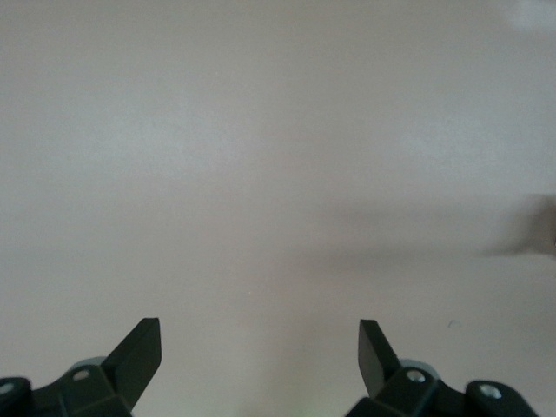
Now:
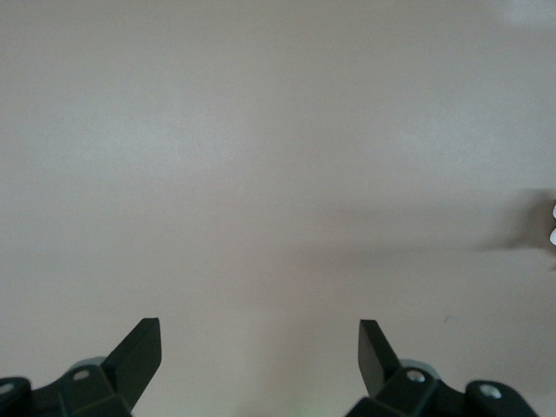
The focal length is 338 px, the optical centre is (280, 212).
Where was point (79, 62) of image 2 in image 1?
[86, 61]
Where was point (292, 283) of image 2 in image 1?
[295, 285]
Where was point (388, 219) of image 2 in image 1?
[393, 222]
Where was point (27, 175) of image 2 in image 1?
[32, 174]
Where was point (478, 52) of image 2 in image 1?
[485, 56]
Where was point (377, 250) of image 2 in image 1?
[381, 253]
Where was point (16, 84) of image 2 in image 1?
[23, 83]
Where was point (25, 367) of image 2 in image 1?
[25, 367]
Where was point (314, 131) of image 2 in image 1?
[319, 133]
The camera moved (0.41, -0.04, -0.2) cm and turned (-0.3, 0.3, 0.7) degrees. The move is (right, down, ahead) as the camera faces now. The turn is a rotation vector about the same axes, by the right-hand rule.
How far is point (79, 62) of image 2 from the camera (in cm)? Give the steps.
Same point in image 1: (86, 61)
Lens distortion: small
Without the rotation = (86, 61) rotated by (0.3, -0.3, -0.7) degrees = (81, 61)
Parallax in x = 81 - 79 = 2 px, too small to triangulate
Estimated depth: about 60.7 cm
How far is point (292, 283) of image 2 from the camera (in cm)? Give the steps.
Same point in image 1: (295, 285)
Lens distortion: small
Without the rotation = (295, 285) rotated by (0.3, -0.3, -0.7) degrees = (294, 283)
Parallax in x = 294 - 292 = 2 px, too small to triangulate
Estimated depth: about 67.3 cm
